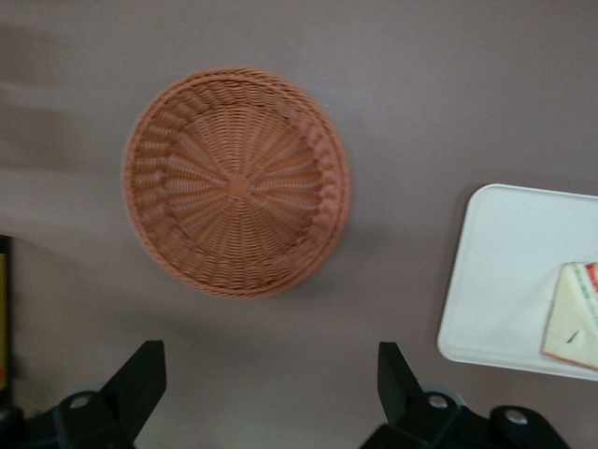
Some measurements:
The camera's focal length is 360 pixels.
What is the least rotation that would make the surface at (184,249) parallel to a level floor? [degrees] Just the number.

51

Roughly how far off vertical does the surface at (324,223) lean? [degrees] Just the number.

35

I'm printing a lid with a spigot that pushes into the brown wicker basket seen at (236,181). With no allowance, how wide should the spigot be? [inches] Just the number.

11

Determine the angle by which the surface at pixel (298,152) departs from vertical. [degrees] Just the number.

89

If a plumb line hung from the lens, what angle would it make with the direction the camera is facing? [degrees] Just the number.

12

